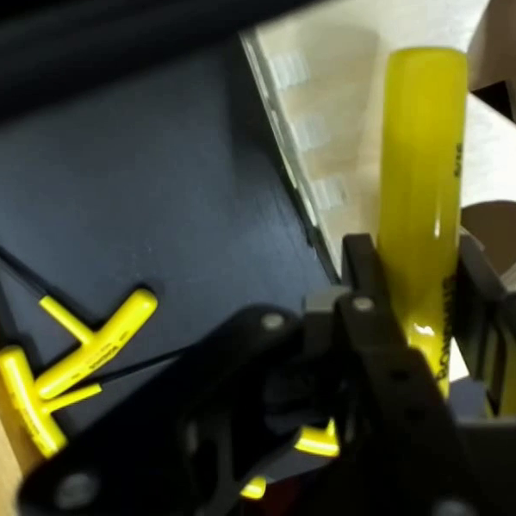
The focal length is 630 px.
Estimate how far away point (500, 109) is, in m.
0.315
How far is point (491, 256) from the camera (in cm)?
22.3
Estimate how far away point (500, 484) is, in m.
0.084
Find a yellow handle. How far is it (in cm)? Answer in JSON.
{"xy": [97, 351], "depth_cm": 32.2}
